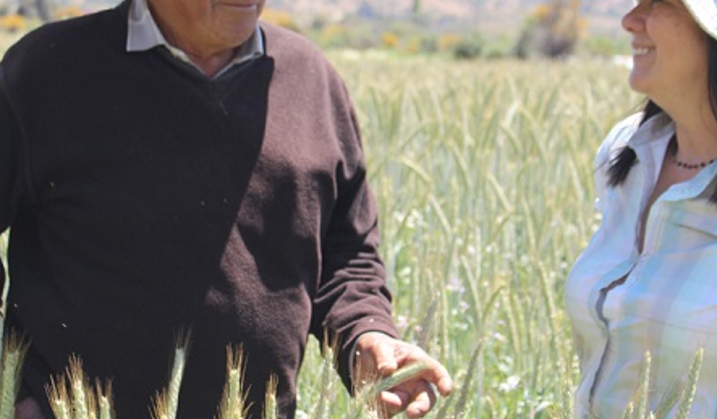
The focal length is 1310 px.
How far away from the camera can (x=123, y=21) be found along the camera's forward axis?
7.14 ft

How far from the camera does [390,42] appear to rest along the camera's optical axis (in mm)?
40344

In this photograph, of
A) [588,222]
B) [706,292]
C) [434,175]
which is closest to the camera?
[706,292]

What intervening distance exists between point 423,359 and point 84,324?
54cm

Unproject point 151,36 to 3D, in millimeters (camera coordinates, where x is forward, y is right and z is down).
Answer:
(2127, -337, -281)

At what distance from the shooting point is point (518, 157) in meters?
4.34

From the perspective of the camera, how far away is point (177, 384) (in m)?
1.58

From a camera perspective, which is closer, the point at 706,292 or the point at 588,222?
the point at 706,292

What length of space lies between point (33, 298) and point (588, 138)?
3.23 meters

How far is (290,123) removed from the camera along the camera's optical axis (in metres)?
2.21

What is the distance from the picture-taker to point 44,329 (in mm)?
2095

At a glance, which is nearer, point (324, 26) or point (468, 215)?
point (468, 215)

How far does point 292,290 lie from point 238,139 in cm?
26

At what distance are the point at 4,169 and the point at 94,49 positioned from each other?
25 centimetres

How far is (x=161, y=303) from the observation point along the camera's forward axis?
2072mm

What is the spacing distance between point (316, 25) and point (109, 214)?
49796 mm

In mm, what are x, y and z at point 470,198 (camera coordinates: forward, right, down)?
(3785, 323, -33)

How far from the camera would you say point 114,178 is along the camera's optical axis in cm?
207

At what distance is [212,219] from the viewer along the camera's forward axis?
2090 mm

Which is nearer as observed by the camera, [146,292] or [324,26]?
[146,292]

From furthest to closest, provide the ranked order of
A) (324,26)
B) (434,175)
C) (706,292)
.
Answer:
(324,26) > (434,175) > (706,292)

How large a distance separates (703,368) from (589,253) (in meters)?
0.30

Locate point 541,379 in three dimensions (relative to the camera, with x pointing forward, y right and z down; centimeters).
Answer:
(269, 37, 35)
